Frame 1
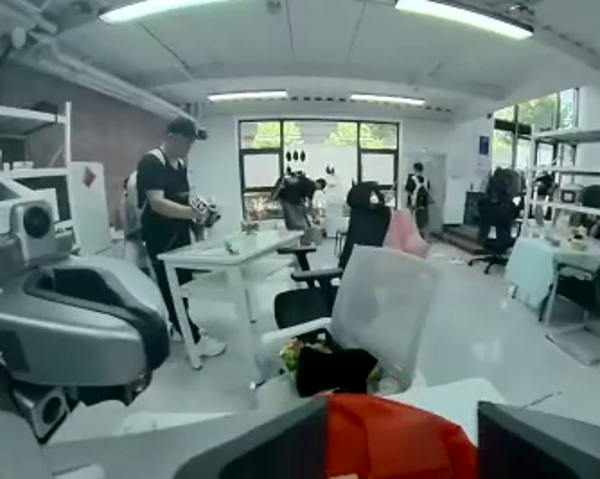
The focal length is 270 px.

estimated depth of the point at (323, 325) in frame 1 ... 1.07 m
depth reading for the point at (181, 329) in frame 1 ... 1.74 m
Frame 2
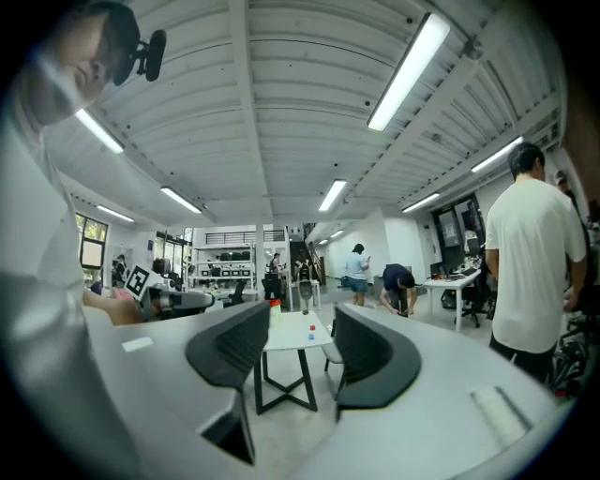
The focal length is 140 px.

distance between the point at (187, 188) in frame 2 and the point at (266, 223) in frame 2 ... 2.46 m
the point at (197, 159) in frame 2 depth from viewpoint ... 1.82 m
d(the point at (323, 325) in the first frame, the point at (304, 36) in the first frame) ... 3.29 m
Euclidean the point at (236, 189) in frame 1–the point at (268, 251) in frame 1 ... 4.47 m
